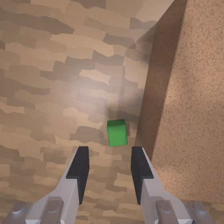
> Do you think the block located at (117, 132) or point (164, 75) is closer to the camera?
Point (164, 75).
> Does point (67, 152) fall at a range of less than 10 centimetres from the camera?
Nope.
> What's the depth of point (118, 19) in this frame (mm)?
174 millimetres.
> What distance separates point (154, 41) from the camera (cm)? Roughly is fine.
17 centimetres.
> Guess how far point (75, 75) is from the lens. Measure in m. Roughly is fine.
0.19 metres.
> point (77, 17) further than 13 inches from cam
Nope.
